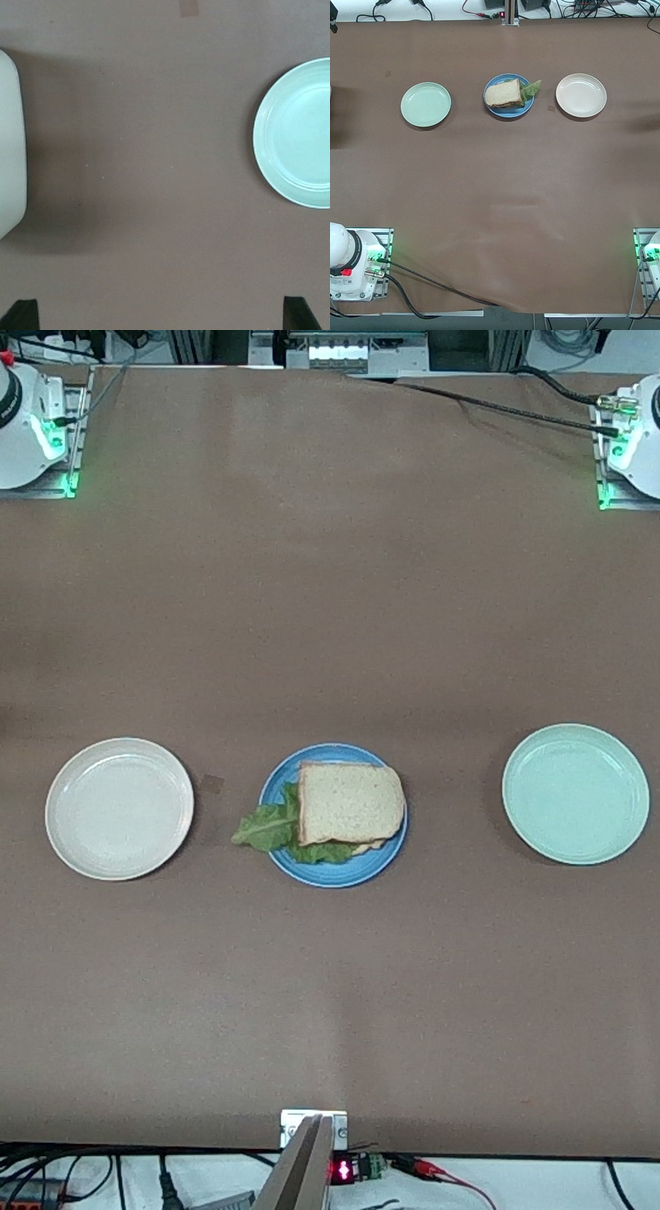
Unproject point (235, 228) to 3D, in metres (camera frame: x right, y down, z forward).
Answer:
(0.100, 0.089, 0.579)

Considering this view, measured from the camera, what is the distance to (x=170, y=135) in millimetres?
556

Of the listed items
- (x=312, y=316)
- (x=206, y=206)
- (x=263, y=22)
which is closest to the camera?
(x=312, y=316)

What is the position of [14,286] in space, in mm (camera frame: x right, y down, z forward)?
(-217, 176, 614)

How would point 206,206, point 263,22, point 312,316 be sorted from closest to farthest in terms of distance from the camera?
1. point 312,316
2. point 263,22
3. point 206,206

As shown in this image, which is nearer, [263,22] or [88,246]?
[263,22]

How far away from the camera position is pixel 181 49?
1.741 ft

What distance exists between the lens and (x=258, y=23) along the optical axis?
519 millimetres

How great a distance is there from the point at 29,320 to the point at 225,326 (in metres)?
0.520

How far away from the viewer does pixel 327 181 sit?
54.9cm

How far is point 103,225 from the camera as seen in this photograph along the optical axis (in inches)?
23.13

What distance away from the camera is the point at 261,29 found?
1.707ft

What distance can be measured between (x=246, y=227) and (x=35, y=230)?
0.296 m

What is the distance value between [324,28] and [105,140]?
32.2 cm

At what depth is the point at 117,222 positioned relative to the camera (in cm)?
58.6

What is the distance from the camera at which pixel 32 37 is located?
0.537m

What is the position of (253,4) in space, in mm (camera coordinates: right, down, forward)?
(112, -205, 514)

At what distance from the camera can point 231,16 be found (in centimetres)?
51.9

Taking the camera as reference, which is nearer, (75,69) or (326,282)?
(75,69)

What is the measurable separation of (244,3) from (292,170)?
8.96 inches

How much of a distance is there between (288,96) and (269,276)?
0.850ft

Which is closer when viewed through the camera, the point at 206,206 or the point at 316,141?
the point at 316,141

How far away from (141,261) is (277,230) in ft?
0.651
